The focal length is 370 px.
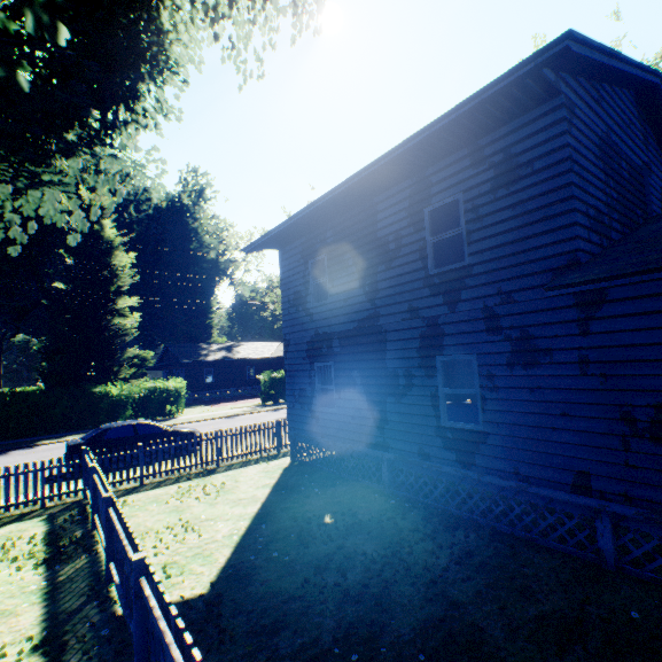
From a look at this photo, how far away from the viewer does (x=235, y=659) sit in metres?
4.57

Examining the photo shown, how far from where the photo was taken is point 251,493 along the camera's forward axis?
10.4 metres

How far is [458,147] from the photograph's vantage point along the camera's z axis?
7847 millimetres

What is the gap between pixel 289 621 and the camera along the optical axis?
517 cm

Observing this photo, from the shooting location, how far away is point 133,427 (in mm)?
14840

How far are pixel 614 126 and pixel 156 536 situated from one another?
13.6 meters

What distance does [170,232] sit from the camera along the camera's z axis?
52006 millimetres

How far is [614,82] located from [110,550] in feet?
45.6

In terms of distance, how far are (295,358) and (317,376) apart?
151 centimetres

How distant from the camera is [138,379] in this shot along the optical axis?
30.2 m

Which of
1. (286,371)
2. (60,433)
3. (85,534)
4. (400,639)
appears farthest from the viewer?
(60,433)

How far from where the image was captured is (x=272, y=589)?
234 inches

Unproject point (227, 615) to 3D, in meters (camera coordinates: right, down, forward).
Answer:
(-1.51, 4.18, 5.40)

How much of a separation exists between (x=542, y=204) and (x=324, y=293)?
7333mm

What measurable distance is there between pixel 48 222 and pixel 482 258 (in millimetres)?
13879

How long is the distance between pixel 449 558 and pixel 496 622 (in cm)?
162

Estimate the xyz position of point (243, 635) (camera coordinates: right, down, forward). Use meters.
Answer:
(-1.18, 4.12, 4.98)

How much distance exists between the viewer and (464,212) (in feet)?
25.8

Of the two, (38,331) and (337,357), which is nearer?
(337,357)

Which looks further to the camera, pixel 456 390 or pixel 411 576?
pixel 456 390

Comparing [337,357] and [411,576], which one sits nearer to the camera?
[411,576]

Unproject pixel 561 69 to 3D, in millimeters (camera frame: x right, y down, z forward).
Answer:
(3952, -4472, 6212)

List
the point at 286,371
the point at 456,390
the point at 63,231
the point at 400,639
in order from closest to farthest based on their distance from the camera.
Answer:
the point at 400,639 → the point at 456,390 → the point at 286,371 → the point at 63,231
